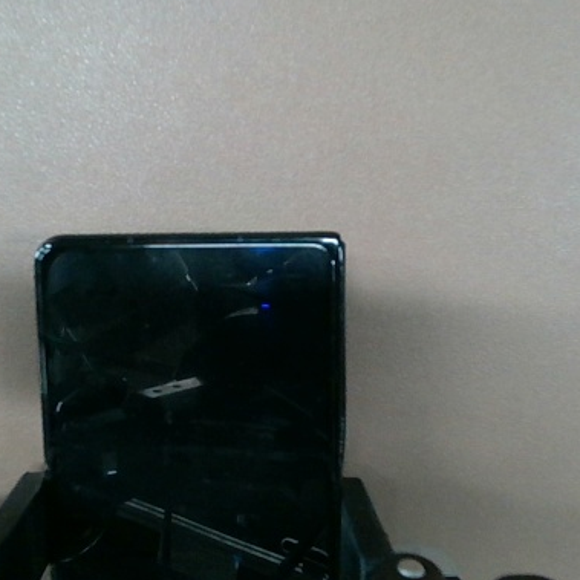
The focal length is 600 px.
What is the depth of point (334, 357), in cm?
13.1
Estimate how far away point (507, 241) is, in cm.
16.6
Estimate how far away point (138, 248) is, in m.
0.13
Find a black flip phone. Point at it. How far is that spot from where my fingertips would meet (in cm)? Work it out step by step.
Where the fingertips would meet: at (192, 500), depth ≈ 16.4 cm
Black flip phone: at (192, 349), depth ≈ 13.3 cm
Ahead = object depth - fingertip depth = 13.3 - 16.4 = -3.1 cm
Right of the fingertips ≈ 0.2 cm
Down from the fingertips ≈ -4.6 cm
Total distance = sqrt(ahead^2 + right^2 + down^2) = sqrt((-3.1)^2 + 0.2^2 + (-4.6)^2) = 5.6 cm
